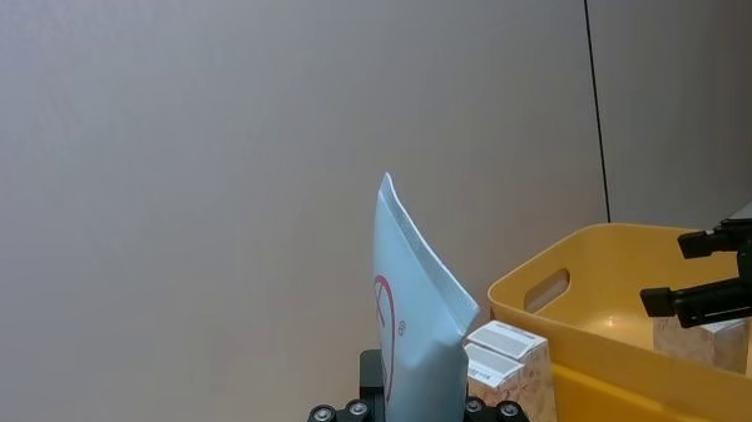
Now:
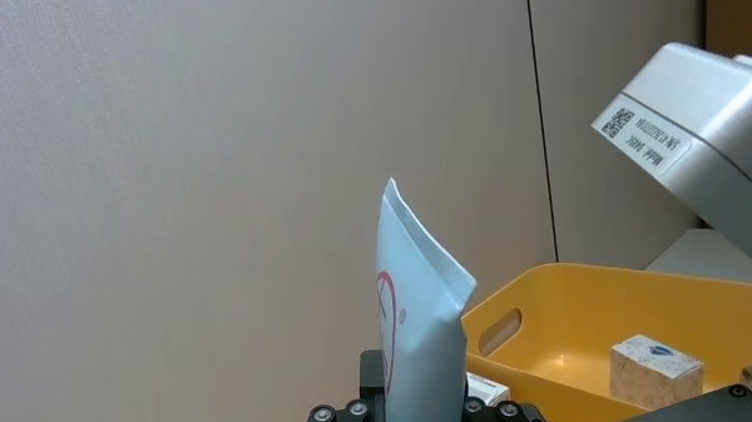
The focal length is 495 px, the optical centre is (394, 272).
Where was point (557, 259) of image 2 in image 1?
[608, 219]
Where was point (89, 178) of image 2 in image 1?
[159, 140]
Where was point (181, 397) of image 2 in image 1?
[241, 336]
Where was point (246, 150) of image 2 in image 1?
[295, 113]
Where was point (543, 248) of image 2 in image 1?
[594, 205]
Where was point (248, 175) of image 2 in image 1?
[297, 136]
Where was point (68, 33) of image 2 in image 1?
[138, 11]
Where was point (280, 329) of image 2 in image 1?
[328, 280]
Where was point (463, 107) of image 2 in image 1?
[508, 64]
